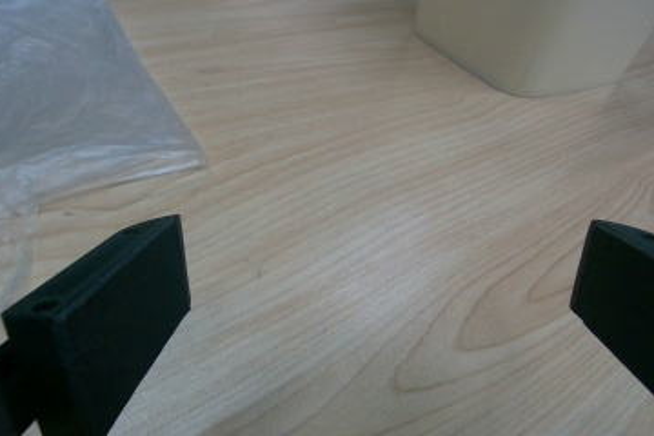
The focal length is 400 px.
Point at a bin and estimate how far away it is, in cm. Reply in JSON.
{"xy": [540, 44], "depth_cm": 25.5}
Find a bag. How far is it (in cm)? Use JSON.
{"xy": [39, 109], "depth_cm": 20.6}
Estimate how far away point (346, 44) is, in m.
0.318
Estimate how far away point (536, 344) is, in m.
0.141
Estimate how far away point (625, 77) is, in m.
0.339
